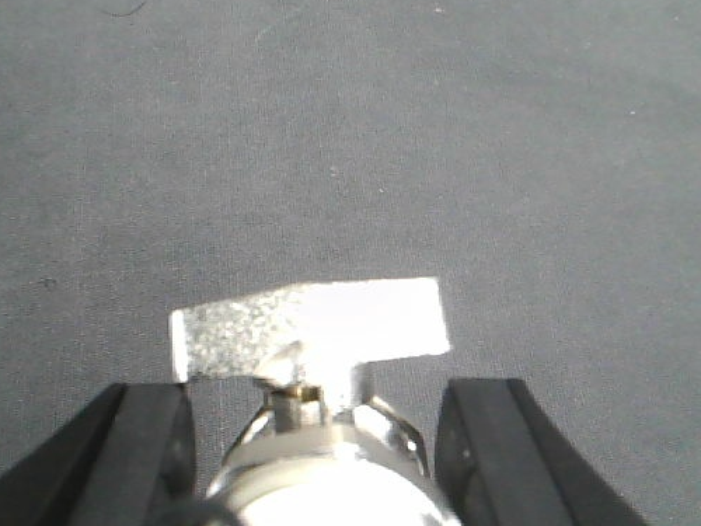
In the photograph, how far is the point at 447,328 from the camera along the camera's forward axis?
1.482 ft

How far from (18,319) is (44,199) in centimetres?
8.9

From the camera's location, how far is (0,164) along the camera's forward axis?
486 millimetres

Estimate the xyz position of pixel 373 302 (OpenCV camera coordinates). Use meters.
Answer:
(0.004, 0.006, 0.111)

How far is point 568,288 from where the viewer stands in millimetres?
475

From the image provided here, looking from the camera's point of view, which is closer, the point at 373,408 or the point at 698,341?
the point at 373,408

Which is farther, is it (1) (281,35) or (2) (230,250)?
(1) (281,35)

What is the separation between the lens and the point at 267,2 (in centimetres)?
57.1

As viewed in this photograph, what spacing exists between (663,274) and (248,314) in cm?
44.0

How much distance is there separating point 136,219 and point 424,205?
202mm

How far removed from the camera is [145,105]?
0.515m

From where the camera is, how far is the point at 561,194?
0.507m

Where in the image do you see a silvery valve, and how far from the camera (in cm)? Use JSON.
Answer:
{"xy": [334, 511], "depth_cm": 8.6}

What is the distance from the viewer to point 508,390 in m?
0.109

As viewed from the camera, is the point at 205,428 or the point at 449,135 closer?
the point at 205,428

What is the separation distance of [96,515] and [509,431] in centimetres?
5.5

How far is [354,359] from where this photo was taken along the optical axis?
108 mm

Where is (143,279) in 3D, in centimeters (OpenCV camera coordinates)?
(-13.8, 1.1, 45.4)
